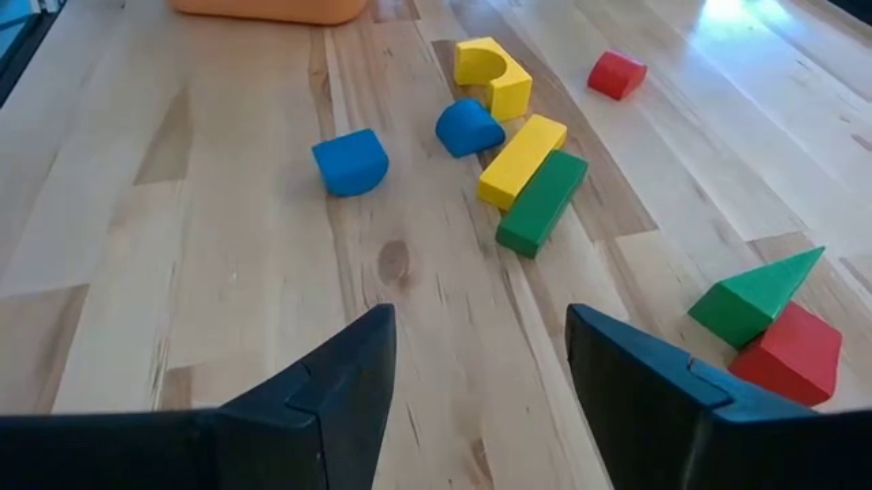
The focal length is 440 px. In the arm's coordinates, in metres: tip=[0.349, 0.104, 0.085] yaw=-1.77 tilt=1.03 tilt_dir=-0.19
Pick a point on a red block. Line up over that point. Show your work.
Red block: at (788, 361)
Going straight down, the gripper lands at: (471, 432)
Offset right in the image ~ 0.130 m
Offset up in the image ~ 0.022 m
Image right, in the arm's axes = (cos(yaw), sin(yaw)) = (cos(-1.77), sin(-1.77)) = (-0.198, -0.980)
Image up, in the arm's axes = (-sin(yaw), cos(yaw)) = (0.980, -0.198)
Move = offset right * image right + offset up * image up = 0.130 * (-0.198, -0.980) + 0.022 * (0.980, -0.198) = (-0.004, -0.132) m
Target = tip + move = (0.349, 0.104) + (-0.004, -0.132) = (0.345, -0.028) m
Length of the move = sqrt((-0.004)**2 + (-0.132)**2) = 0.132 m
Lined up to begin with (within 0.02 m)? 0.132 >= 0.02, so no
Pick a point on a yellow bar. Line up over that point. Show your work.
Yellow bar: at (540, 136)
Going straight down, the gripper lands at: (471, 432)
Offset right in the image ~ 0.049 m
Offset up in the image ~ 0.174 m
Image right, in the arm's axes = (cos(yaw), sin(yaw)) = (cos(-1.77), sin(-1.77)) = (-0.198, -0.980)
Image up, in the arm's axes = (-sin(yaw), cos(yaw)) = (0.980, -0.198)
Move = offset right * image right + offset up * image up = 0.049 * (-0.198, -0.980) + 0.174 * (0.980, -0.198) = (0.161, -0.082) m
Target = tip + move = (0.349, 0.104) + (0.161, -0.082) = (0.510, 0.022) m
Length of the move = sqrt(0.161**2 + (-0.082)**2) = 0.181 m
Lined up to begin with (within 0.02 m)? 0.181 >= 0.02, so no
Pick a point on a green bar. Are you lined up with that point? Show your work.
Green bar: at (532, 218)
Going straight down, the gripper lands at: (471, 432)
Offset right in the image ~ 0.036 m
Offset up in the image ~ 0.107 m
Image right, in the arm's axes = (cos(yaw), sin(yaw)) = (cos(-1.77), sin(-1.77)) = (-0.198, -0.980)
Image up, in the arm's axes = (-sin(yaw), cos(yaw)) = (0.980, -0.198)
Move = offset right * image right + offset up * image up = 0.036 * (-0.198, -0.980) + 0.107 * (0.980, -0.198) = (0.098, -0.056) m
Target = tip + move = (0.349, 0.104) + (0.098, -0.056) = (0.447, 0.048) m
Length of the move = sqrt(0.098**2 + (-0.056)**2) = 0.113 m
Lined up (within 0.02 m)? 0.113 >= 0.02, so no
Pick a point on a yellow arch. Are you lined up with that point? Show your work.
Yellow arch: at (485, 67)
Going straight down, the gripper lands at: (471, 432)
Offset right in the image ~ 0.018 m
Offset up in the image ~ 0.248 m
Image right, in the arm's axes = (cos(yaw), sin(yaw)) = (cos(-1.77), sin(-1.77)) = (-0.198, -0.980)
Image up, in the arm's axes = (-sin(yaw), cos(yaw)) = (0.980, -0.198)
Move = offset right * image right + offset up * image up = 0.018 * (-0.198, -0.980) + 0.248 * (0.980, -0.198) = (0.239, -0.067) m
Target = tip + move = (0.349, 0.104) + (0.239, -0.067) = (0.588, 0.037) m
Length of the move = sqrt(0.239**2 + (-0.067)**2) = 0.248 m
Lined up (within 0.02 m)? 0.248 >= 0.02, so no
